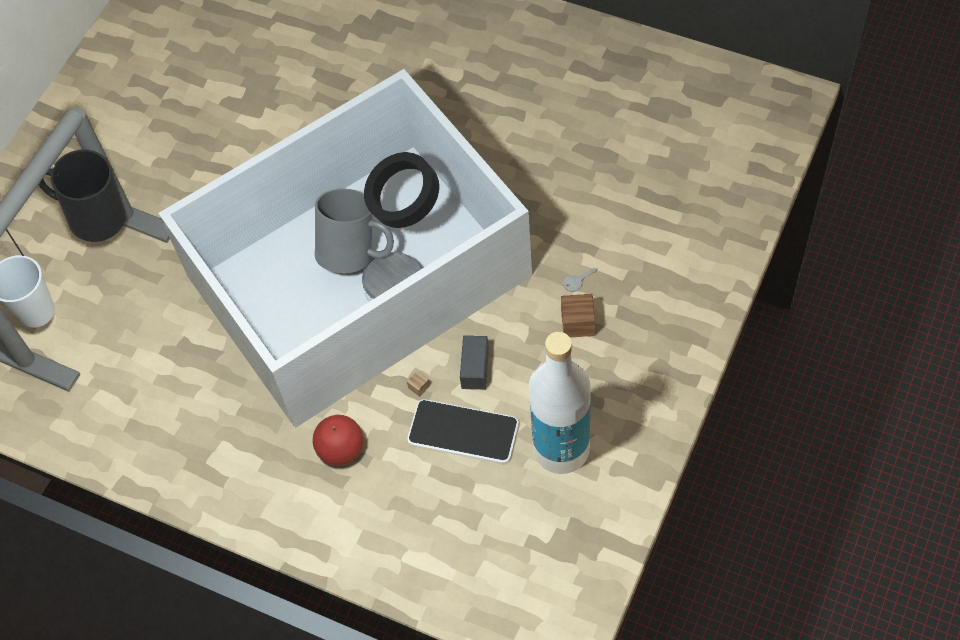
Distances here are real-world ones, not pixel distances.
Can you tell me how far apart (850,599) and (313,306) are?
1118 mm

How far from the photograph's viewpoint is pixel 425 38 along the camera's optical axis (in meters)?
2.32

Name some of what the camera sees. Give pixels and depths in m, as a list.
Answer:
- cube [418, 383]: 2.009 m
- block [474, 362]: 2.001 m

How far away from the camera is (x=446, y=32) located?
2.33m

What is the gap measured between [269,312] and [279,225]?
14.3 cm

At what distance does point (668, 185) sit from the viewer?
216.5 cm

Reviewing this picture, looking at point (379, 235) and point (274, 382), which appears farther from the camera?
point (379, 235)

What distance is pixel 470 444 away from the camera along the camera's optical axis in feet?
6.48

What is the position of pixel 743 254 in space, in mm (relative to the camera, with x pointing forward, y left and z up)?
(2101, -376, 93)

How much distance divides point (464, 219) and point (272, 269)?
288 mm

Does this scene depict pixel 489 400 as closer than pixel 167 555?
No

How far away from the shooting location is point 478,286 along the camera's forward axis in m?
2.03

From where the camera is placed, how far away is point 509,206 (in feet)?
6.48

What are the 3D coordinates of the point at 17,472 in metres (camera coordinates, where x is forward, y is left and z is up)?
(2.641, 0.829, -0.273)

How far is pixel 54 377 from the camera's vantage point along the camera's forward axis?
2059 mm

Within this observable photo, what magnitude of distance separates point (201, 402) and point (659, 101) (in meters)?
0.82

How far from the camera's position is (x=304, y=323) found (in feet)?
6.84

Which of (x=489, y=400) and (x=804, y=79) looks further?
(x=804, y=79)
